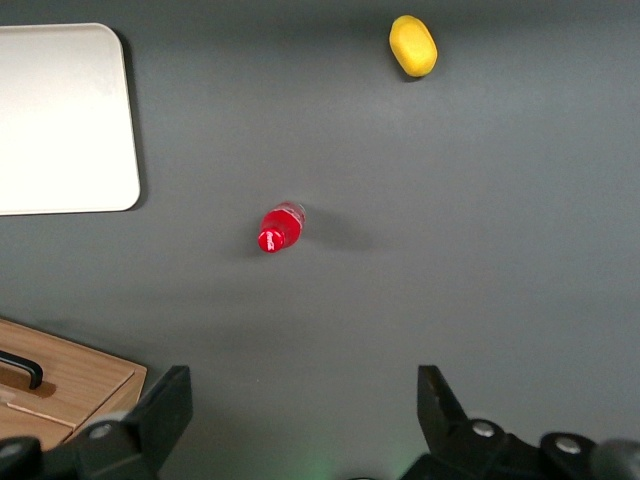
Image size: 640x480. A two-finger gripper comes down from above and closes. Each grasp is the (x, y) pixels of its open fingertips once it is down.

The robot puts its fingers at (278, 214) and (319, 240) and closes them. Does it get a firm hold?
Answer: No

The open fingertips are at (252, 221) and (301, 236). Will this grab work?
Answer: Yes

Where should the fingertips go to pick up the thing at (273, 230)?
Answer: [[256, 218], [296, 246]]

